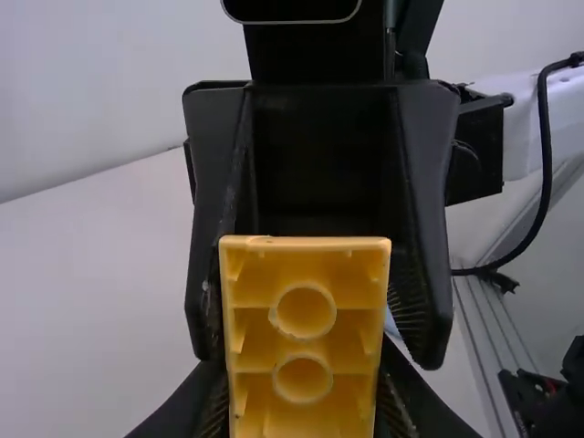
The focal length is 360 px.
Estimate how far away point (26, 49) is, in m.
0.364
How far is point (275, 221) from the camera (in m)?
0.139
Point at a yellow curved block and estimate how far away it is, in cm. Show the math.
Location: (305, 298)
Endpoints: (225, 336), (381, 336)
Span in pixels = 381 − 225 = 156 px
Real span ≈ 3.2 cm
Depth = focal length × real span ÷ span in pixels = 360 × 3.2 ÷ 156 = 7.4 cm
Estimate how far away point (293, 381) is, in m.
0.076
